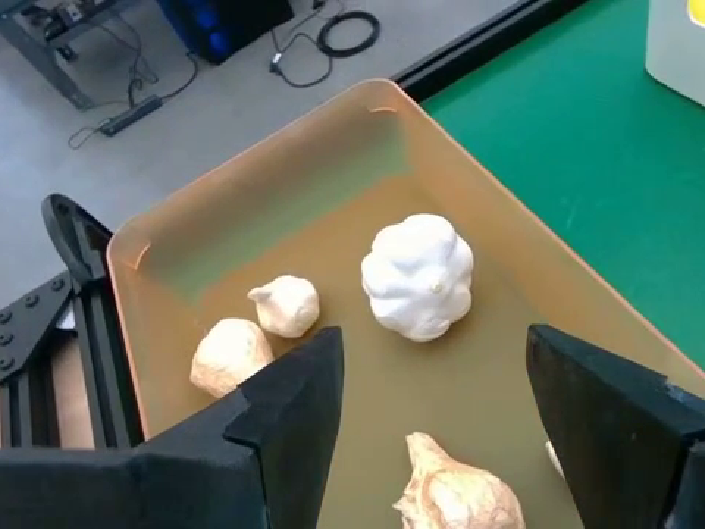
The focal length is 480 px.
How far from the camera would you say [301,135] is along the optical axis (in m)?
0.281

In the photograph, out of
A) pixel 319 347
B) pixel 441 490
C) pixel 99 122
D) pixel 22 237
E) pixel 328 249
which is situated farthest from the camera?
pixel 99 122

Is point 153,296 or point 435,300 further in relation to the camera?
point 153,296

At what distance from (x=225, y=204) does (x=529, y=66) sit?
241 millimetres

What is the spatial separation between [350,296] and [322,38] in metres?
2.054

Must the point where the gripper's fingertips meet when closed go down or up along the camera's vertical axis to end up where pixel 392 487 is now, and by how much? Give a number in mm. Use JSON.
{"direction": "down", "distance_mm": 84}

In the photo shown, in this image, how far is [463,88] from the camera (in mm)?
354

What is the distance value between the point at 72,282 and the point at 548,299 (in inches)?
11.88

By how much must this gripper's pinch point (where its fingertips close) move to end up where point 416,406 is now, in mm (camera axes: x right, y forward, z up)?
(14, 128, -51)

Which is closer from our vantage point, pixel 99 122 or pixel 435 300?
pixel 435 300

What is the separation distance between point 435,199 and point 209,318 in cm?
15.9

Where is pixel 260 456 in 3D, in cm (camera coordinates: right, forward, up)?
(-1.2, 6.1, -2.4)

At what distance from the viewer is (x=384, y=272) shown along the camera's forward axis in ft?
0.733

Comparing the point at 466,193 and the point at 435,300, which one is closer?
the point at 435,300

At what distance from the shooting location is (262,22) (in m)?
2.230

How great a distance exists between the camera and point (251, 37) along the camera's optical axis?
7.373 ft

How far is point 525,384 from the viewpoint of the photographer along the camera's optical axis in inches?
8.82

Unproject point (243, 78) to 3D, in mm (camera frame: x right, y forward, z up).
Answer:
(-470, 2103, 805)

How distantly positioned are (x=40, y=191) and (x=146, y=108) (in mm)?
571

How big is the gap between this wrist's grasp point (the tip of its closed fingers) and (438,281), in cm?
11.6

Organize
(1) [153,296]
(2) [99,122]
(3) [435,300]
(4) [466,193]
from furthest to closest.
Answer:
(2) [99,122] → (1) [153,296] → (4) [466,193] → (3) [435,300]

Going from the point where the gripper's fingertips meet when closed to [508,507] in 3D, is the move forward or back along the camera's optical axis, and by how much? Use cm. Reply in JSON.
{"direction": "forward", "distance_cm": 6.7}

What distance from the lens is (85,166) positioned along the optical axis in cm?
212.4

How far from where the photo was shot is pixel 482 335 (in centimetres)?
24.4

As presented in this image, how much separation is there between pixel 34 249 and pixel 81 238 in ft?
6.154

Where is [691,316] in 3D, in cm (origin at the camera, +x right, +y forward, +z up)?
(16.3, 21.5, -2.5)

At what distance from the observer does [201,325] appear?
0.989ft
